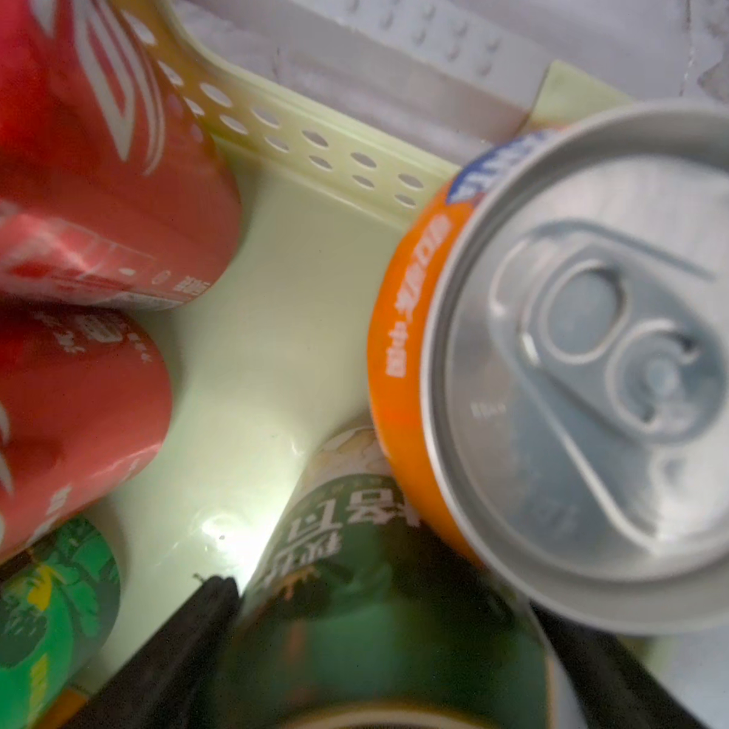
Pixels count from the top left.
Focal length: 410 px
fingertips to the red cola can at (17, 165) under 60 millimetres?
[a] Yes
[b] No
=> b
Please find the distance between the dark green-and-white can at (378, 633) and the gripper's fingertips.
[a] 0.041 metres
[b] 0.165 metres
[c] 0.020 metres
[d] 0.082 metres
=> a
